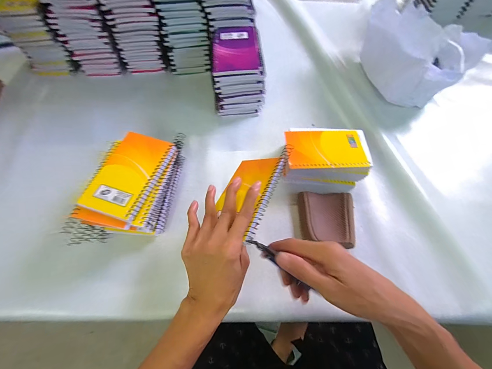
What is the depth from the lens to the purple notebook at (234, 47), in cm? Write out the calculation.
Opposite edges: (211, 51), (261, 51)
Real span across the view ≈ 9.3 cm
Span in the image = 261 - 211 = 50 px
Focal length ≈ 230 px
Distance = focal length × real span / span in the image = 230 × 9.3 / 50 = 42.8 cm
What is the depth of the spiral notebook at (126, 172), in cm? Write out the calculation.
Opposite edges: (151, 137), (102, 214)
Real span across the view ≈ 13.3 cm
Span in the image = √((151 - 102)² + (214 - 137)²) = 91 px
Distance = focal length × real span / span in the image = 230 × 13.3 / 91 = 33.6 cm
